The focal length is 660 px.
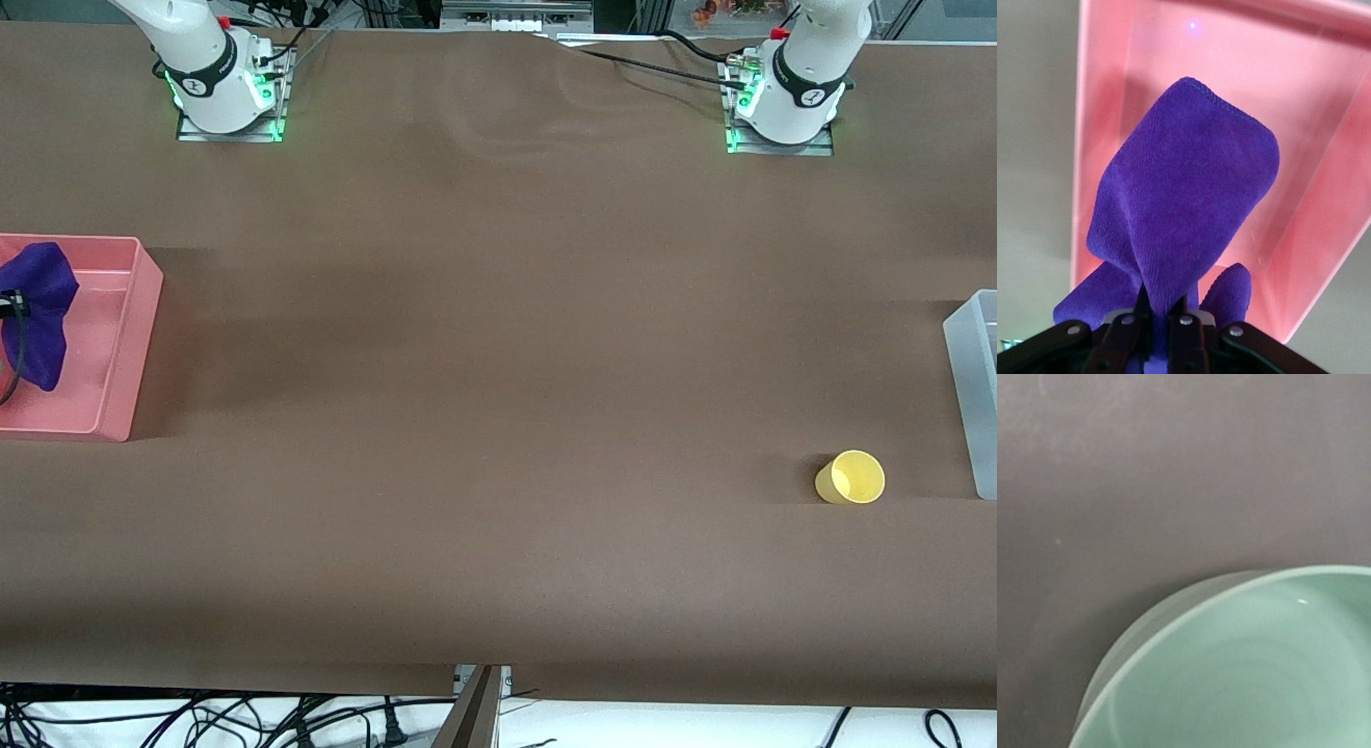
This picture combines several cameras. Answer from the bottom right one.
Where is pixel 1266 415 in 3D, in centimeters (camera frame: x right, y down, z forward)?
(2.2, -3.9, 18.0)

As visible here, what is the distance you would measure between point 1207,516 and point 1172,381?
37 mm

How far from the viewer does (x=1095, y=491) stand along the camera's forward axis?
6.74 inches

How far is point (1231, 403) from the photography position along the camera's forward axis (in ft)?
0.580

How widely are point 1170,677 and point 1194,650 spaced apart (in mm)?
10

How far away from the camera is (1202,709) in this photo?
190mm

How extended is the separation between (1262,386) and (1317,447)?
0.023 meters

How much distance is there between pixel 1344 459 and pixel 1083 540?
0.076 metres

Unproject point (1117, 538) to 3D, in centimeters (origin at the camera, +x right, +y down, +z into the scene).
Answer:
(-1.8, -0.6, 17.5)

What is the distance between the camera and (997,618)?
170 mm

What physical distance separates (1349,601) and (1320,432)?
0.154 feet

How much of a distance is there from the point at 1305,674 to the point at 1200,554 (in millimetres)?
49

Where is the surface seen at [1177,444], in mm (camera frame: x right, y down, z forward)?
(-2, -31, 175)

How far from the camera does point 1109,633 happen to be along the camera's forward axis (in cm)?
18.0

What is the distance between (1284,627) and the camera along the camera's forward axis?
0.630ft

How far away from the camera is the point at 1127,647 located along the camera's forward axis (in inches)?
6.19

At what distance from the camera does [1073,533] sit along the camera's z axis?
172 millimetres

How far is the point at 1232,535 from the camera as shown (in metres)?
0.185
